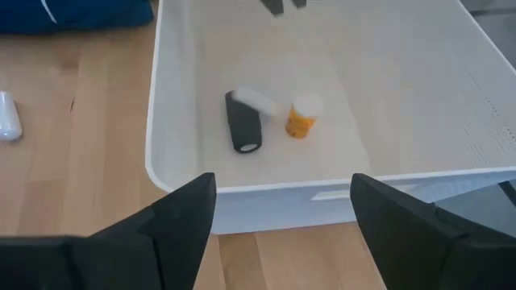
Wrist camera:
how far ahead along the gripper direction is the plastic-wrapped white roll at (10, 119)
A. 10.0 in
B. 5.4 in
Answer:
A
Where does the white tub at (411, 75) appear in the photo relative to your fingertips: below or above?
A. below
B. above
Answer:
B
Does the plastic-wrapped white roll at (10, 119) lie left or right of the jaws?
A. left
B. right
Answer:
A
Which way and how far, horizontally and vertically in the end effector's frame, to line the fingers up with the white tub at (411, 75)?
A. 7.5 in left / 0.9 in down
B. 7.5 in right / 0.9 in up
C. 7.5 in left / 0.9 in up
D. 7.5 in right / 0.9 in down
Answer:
B
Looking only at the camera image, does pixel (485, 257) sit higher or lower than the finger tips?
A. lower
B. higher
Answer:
A
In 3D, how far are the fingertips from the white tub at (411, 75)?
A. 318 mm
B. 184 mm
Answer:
A
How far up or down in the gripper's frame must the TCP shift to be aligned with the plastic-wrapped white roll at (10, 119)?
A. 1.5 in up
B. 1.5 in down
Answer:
B
